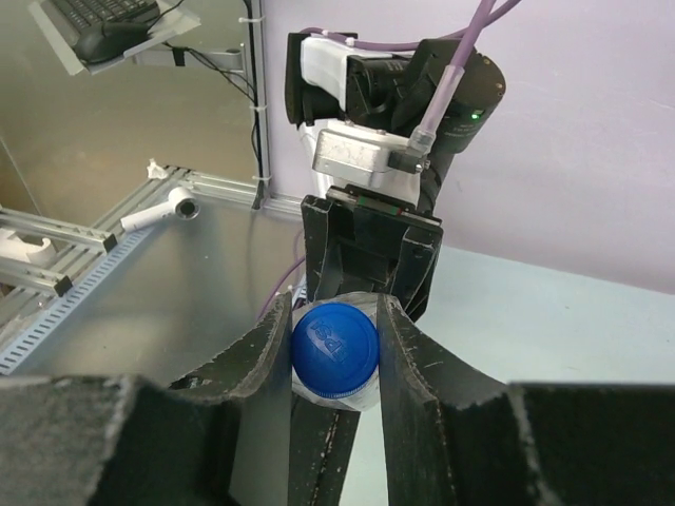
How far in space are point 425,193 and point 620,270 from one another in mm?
766

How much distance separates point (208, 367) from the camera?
3.33 inches

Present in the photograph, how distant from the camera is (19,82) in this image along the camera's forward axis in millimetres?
1152

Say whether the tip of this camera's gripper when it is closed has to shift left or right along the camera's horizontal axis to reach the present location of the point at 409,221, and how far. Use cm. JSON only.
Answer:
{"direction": "right", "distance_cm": 4.5}

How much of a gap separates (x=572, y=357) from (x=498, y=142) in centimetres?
40.1

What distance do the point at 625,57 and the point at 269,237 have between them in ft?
2.262

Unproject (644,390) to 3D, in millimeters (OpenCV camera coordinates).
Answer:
(25, 11, 34)

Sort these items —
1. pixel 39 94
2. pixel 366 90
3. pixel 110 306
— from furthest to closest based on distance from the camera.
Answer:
pixel 39 94, pixel 110 306, pixel 366 90

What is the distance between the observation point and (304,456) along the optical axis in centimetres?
53.1

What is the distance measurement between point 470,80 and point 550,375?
21.48 inches

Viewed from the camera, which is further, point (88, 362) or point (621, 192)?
point (621, 192)

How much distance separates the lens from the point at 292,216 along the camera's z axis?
92.1cm

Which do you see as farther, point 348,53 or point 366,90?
point 348,53

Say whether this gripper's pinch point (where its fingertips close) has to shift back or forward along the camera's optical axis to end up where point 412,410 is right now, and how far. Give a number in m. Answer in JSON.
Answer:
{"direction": "back", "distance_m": 0.085}

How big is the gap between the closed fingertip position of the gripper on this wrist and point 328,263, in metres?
0.159

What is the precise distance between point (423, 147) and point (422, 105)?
71 millimetres

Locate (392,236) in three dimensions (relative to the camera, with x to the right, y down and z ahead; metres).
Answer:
(0.035, -0.013, 0.284)

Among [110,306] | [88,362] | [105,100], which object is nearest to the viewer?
[88,362]

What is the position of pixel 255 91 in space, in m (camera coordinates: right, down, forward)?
(-0.167, -0.317, 0.792)

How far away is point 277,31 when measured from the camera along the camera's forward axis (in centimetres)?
73.2

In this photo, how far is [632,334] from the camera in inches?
28.51

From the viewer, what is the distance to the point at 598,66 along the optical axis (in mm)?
651

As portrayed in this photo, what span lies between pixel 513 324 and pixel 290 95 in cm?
53.0

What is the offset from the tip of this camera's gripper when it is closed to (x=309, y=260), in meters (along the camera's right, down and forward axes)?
(-0.023, -0.013, 0.156)

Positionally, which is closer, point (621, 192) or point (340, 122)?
point (340, 122)

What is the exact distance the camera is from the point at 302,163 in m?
0.896

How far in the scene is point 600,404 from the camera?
0.108 feet
